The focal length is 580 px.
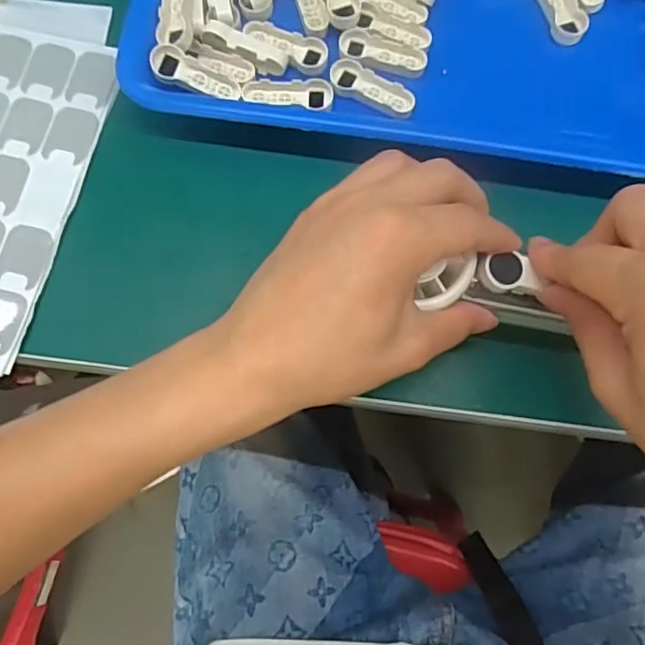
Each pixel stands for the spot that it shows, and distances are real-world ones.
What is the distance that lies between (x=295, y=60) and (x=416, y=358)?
199 millimetres

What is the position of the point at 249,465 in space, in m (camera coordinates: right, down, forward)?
(-0.059, 0.116, 0.470)

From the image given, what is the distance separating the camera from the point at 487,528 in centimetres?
96.5

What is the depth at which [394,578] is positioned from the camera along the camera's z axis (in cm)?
46.8

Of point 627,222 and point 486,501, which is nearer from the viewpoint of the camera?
point 627,222

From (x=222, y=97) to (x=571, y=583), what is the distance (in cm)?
44.3

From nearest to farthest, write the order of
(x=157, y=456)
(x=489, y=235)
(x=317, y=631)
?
(x=157, y=456) < (x=489, y=235) < (x=317, y=631)

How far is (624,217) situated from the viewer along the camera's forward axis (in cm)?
21.9

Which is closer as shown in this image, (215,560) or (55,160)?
(55,160)

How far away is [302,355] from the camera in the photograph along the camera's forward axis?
0.695 feet

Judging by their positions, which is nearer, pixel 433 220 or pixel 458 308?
pixel 433 220

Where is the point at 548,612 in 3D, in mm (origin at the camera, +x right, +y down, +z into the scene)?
(178, 228, 455)

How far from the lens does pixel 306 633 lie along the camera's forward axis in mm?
427

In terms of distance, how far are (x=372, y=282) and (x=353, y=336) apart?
21 mm

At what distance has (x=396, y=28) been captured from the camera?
336 mm

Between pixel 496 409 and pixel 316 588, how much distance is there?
9.01 inches

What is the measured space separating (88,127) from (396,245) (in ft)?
0.701

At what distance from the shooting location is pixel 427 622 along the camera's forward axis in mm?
422

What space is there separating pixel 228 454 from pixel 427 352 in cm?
28.6

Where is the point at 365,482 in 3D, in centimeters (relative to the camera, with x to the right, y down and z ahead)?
(4.6, 17.4, 63.2)

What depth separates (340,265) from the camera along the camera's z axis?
8.22 inches

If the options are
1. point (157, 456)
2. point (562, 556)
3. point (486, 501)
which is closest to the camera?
point (157, 456)

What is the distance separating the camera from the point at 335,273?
0.209 meters
